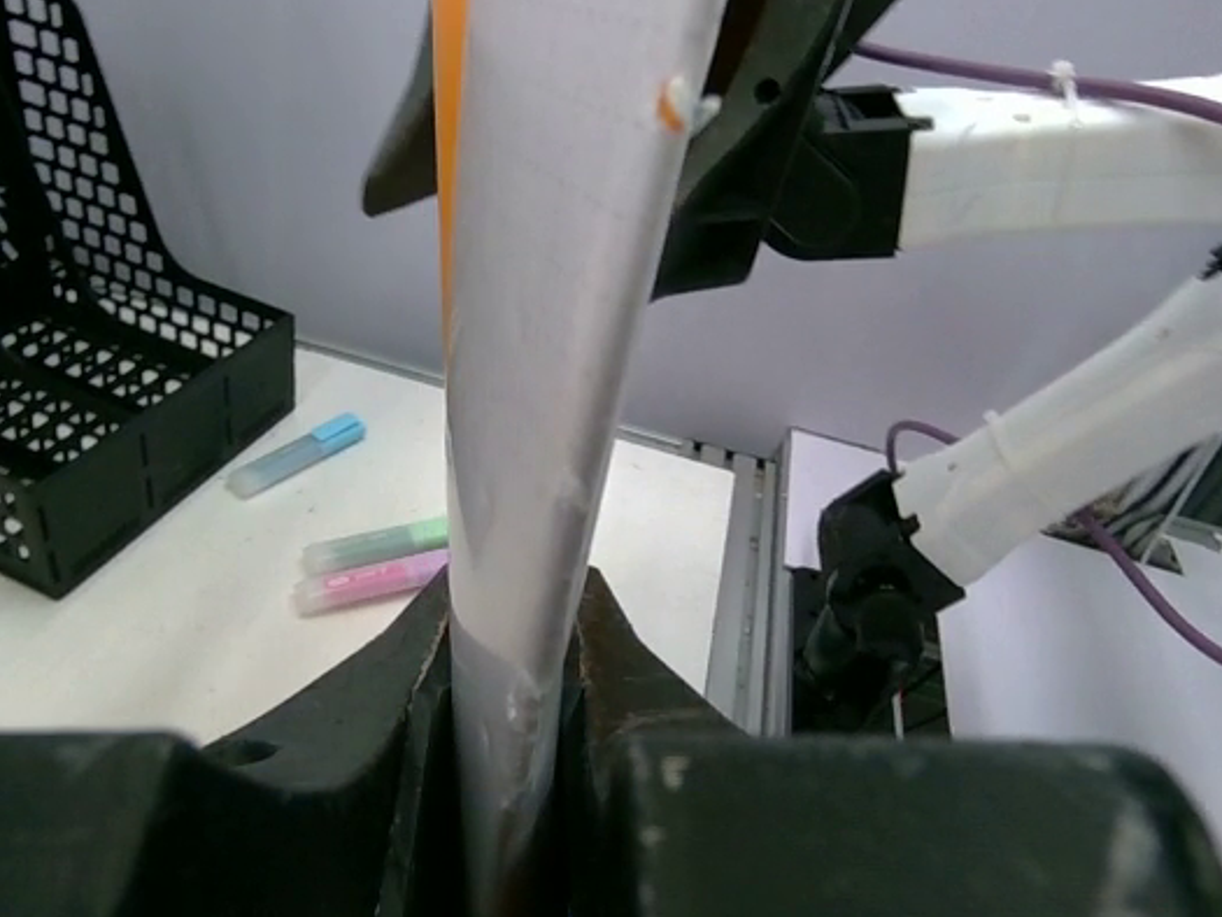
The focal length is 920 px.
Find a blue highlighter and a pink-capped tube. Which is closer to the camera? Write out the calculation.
Blue highlighter: pixel (336, 434), depth ≈ 71.0 cm
Pink-capped tube: pixel (306, 601), depth ≈ 59.3 cm
Comparison: 59.3 < 71.0
Answer: pink-capped tube
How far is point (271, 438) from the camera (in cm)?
71.6
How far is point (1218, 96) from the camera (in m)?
0.364
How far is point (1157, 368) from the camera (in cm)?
43.0
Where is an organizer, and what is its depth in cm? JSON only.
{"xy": [43, 382], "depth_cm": 71.0}
